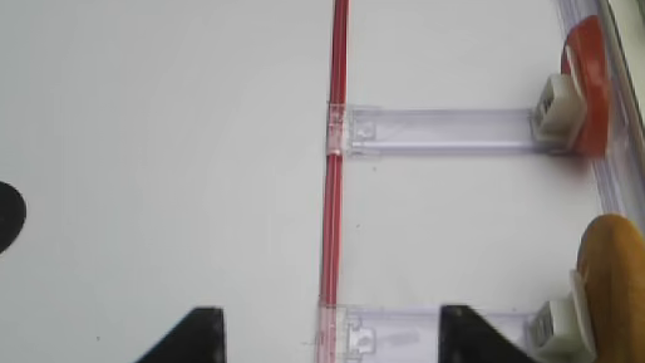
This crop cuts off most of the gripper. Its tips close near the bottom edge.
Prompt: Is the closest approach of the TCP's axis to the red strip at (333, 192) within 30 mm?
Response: Nope

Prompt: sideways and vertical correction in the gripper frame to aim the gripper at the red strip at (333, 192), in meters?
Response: Right 0.005 m, down 0.061 m

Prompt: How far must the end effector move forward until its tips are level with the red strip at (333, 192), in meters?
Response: About 0.257 m

